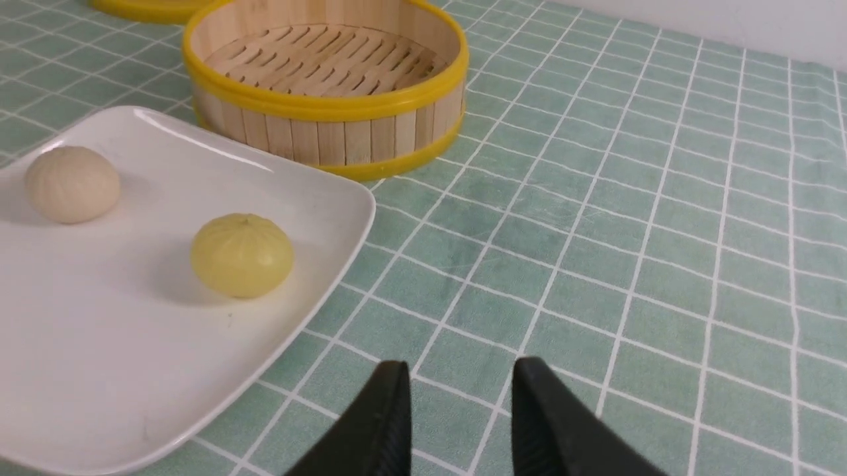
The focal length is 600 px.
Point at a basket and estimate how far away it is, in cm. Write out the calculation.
Pixel: (331, 135)
Opposite edges: (194, 90), (465, 90)
Span in pixels = 465 - 194 = 271 px
Physical span: about 20.2 cm
Depth = focal length * physical span / span in pixels = 600 * 20.2 / 271 = 44.7 cm
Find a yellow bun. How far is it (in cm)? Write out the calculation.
Pixel: (243, 255)
Opposite edges: (190, 256), (294, 256)
Span in pixels = 294 - 190 = 104 px
Physical span: about 5.6 cm
Depth = focal length * physical span / span in pixels = 600 * 5.6 / 104 = 32.3 cm
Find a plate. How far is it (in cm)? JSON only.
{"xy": [132, 370], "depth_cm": 30.9}
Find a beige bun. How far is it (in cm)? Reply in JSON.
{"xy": [72, 183], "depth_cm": 36.7}
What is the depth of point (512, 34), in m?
0.670
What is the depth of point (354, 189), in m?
0.398
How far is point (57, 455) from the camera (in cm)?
26.9
